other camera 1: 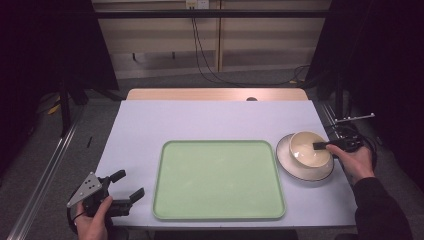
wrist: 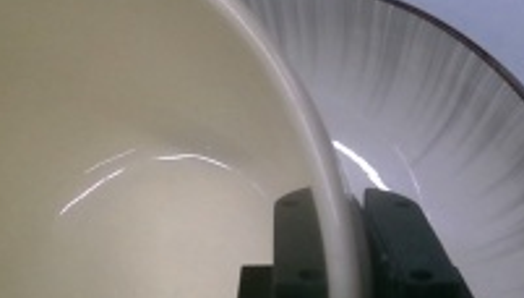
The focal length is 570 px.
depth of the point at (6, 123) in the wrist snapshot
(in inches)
6.1
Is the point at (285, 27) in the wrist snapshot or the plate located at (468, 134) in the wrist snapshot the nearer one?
plate located at (468, 134) in the wrist snapshot
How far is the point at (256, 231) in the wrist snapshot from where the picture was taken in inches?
5.2
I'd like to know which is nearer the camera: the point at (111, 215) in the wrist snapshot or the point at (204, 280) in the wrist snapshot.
point at (204, 280) in the wrist snapshot
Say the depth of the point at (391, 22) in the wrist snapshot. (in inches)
5.8
